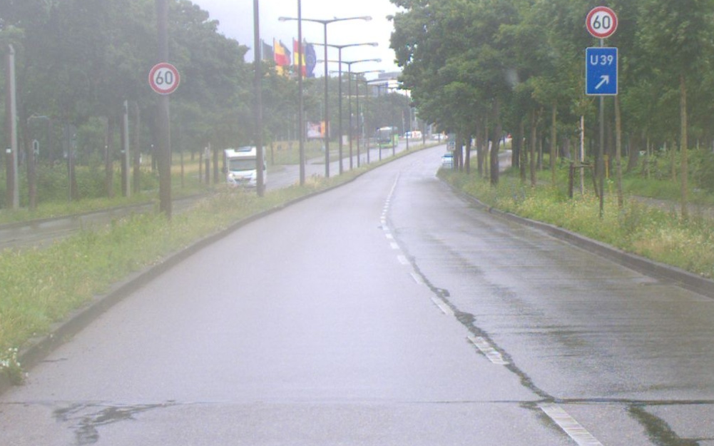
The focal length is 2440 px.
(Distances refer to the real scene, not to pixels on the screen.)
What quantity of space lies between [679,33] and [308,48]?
8973 mm

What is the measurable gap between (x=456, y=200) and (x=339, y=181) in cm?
227

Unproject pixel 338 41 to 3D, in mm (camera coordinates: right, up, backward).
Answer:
(-353, 3465, -46889)

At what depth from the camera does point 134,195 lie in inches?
1848

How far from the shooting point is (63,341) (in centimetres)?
1886

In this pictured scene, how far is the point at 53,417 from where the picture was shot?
580 inches

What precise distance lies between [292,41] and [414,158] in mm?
3266

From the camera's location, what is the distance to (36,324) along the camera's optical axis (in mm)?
19036

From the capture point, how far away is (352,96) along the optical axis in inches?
1849

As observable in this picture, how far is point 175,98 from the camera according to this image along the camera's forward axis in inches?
1843

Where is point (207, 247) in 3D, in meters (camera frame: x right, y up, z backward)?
(-2.41, -0.40, -39.43)

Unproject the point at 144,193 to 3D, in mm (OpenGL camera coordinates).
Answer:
(-4070, 566, -46708)

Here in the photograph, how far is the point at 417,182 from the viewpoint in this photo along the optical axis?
154 ft

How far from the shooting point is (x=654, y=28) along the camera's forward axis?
49.3 m

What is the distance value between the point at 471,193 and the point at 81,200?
24.6 ft

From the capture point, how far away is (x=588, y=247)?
154 feet
